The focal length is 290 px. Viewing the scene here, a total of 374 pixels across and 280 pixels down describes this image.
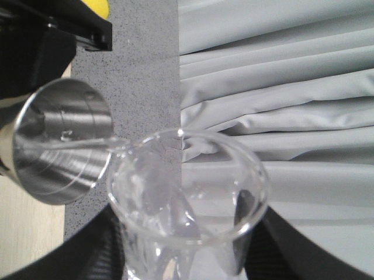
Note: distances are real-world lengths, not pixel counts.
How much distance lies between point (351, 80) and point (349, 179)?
16.7 cm

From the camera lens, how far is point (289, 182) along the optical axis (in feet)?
1.703

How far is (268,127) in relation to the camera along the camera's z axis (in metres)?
0.520

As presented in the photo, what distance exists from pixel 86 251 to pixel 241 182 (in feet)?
0.334

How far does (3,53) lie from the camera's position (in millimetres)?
135

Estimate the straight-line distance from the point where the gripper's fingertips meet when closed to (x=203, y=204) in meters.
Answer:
0.026

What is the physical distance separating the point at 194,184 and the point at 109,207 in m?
0.063

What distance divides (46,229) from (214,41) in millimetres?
477

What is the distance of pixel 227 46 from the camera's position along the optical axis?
0.604m

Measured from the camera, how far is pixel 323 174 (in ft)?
1.628

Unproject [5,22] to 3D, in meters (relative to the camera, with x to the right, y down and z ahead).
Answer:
(-0.087, -0.053, 0.136)

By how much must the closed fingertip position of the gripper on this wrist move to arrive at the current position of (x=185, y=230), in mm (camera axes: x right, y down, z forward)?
(-3, 13, 15)

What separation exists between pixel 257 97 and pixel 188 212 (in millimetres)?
437

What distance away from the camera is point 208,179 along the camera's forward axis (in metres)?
0.162

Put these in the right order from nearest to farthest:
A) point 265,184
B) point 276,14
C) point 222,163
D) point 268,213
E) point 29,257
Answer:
point 268,213 < point 222,163 < point 29,257 < point 265,184 < point 276,14

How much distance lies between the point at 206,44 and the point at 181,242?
57.2 centimetres

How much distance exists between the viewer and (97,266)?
0.072 m

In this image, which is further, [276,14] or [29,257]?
[276,14]

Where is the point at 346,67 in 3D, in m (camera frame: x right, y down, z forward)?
(0.268, -0.113, 0.492)

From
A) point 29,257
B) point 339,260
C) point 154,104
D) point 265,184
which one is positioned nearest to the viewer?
point 339,260

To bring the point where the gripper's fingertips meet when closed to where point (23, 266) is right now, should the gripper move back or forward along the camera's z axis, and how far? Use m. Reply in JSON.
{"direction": "forward", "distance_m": 0.112}

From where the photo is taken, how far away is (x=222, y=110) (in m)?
0.565

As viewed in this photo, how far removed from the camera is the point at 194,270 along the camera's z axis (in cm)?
10.1

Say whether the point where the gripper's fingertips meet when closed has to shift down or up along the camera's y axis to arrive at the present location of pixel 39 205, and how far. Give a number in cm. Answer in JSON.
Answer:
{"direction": "down", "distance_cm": 2.9}

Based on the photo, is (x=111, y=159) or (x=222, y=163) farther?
(x=222, y=163)

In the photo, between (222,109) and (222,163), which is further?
(222,109)

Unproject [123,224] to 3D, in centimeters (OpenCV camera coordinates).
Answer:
(-2.2, 3.0, 9.5)
